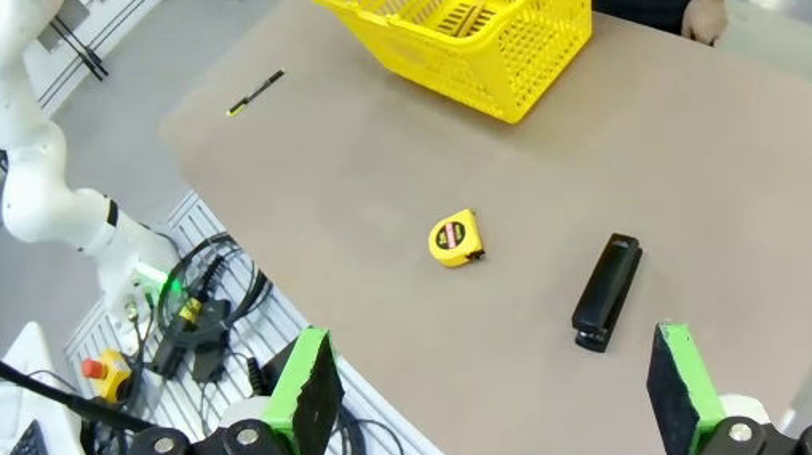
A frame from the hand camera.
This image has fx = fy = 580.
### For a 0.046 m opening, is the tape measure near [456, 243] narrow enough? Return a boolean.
False

